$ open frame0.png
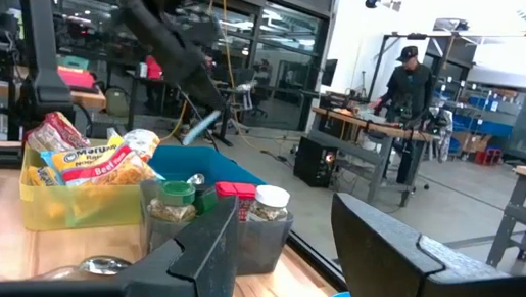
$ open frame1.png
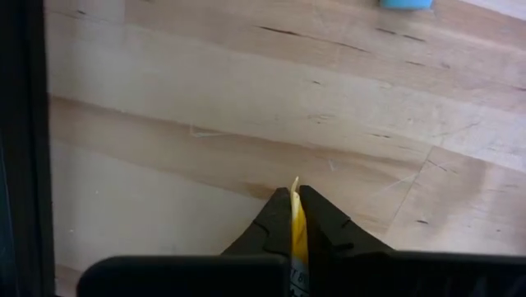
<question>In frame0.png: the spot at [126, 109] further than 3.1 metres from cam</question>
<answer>Yes.</answer>
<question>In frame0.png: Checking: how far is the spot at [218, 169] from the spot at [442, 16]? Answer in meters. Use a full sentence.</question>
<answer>The Euclidean distance from the spot at [218, 169] to the spot at [442, 16] measures 5.31 metres.</answer>
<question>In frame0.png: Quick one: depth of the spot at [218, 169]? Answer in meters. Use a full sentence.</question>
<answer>The spot at [218, 169] has a depth from the camera of 0.76 metres.</answer>
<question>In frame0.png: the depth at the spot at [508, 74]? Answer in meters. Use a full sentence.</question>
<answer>The spot at [508, 74] lies at roughly 5.08 metres from the camera.</answer>
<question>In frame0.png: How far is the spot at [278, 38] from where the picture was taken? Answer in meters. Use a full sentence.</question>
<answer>From the look of it, the spot at [278, 38] is 5.22 metres from the camera.</answer>
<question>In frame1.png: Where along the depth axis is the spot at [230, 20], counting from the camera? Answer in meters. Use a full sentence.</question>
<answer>The depth of the spot at [230, 20] is 0.09 metres.</answer>
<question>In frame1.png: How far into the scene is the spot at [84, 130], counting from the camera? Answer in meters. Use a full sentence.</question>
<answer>Measured from the camera, the spot at [84, 130] is 0.11 metres away.</answer>
